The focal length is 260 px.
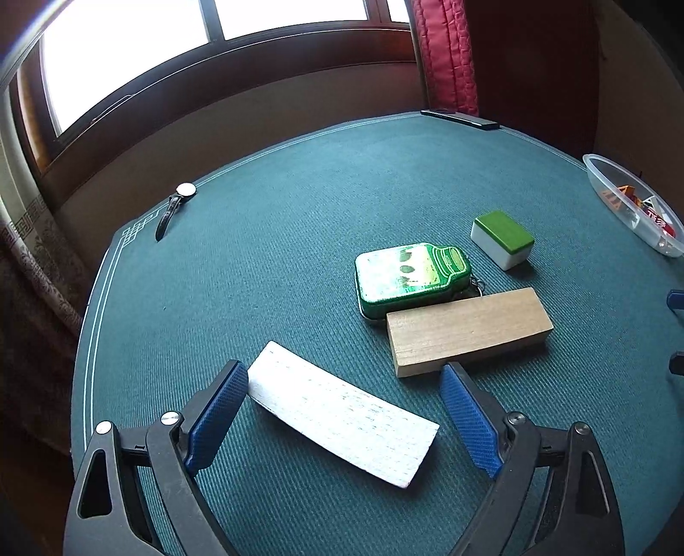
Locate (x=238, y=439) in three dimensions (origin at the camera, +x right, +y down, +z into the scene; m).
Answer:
(-0.053, 0.076, 0.112)

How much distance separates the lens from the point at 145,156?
408 millimetres

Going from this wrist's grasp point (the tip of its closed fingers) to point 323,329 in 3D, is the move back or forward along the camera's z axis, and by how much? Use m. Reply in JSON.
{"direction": "forward", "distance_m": 0.019}

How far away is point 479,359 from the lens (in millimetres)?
118

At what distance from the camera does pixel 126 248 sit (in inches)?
11.15

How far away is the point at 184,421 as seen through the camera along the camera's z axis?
0.215 ft

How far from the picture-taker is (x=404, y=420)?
0.306ft

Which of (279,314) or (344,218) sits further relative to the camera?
(344,218)

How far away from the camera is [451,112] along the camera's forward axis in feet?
1.473

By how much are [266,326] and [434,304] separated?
0.098 metres

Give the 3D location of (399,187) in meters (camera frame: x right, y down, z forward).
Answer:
(0.055, -0.099, 0.238)

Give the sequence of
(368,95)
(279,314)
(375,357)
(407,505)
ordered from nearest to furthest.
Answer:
(407,505), (375,357), (279,314), (368,95)

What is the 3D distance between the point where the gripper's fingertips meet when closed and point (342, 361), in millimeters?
4

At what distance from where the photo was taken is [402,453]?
8.5 cm

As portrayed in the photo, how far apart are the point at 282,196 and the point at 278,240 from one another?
78mm

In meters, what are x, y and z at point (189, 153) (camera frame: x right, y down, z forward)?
(-0.343, -0.307, 0.460)

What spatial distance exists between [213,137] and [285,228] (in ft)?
1.471

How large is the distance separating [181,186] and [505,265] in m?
0.419

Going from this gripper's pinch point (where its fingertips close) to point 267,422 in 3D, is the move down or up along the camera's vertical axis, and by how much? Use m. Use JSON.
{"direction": "down", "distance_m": 0.031}

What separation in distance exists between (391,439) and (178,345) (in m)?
0.152

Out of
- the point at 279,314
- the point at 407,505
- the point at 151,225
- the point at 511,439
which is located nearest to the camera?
the point at 511,439

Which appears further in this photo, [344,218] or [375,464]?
[344,218]

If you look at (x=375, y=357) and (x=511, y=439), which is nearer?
(x=511, y=439)

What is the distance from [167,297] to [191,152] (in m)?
0.455

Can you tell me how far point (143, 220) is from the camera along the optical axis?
0.339 metres

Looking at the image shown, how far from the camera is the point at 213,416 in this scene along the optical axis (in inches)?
3.01

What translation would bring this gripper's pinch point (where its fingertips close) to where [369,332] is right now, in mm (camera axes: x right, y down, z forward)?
(15, -12, 13)
